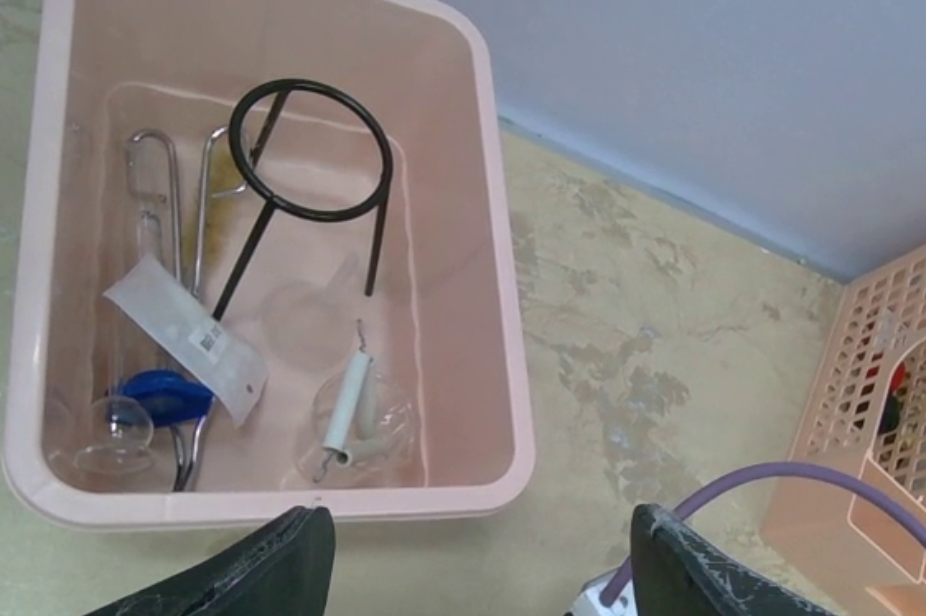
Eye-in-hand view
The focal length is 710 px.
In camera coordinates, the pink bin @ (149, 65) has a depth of 15.7 in.
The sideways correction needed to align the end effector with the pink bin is 7.9 in left.
